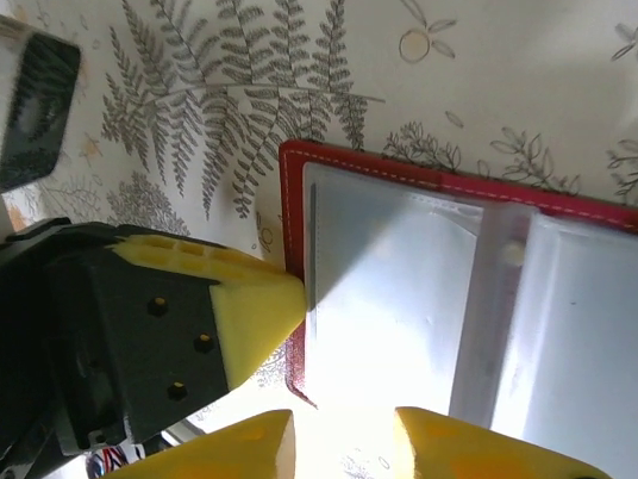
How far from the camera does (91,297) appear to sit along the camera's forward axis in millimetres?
132

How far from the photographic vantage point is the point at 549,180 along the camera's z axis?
0.107 metres

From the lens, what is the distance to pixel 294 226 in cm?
16.3

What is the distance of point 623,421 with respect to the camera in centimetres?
10.3

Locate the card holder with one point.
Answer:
[407, 278]

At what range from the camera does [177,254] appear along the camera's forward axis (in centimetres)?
15.4

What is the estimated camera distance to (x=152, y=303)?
0.135m

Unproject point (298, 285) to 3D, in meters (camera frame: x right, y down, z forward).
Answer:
(-0.007, 0.016, 0.163)

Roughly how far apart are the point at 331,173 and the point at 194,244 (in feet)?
0.200

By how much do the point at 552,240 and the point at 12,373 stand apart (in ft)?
0.450

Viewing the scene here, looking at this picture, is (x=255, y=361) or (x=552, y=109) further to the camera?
(x=255, y=361)

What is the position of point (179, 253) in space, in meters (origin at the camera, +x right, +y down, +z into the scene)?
(-0.046, 0.005, 0.155)

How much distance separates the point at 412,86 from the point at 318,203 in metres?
0.048

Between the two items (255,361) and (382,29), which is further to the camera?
(255,361)

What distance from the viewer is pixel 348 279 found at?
15.3 centimetres

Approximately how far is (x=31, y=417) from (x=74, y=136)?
0.571 feet

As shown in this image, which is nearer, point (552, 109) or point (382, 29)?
point (552, 109)

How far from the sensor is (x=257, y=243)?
0.183 metres
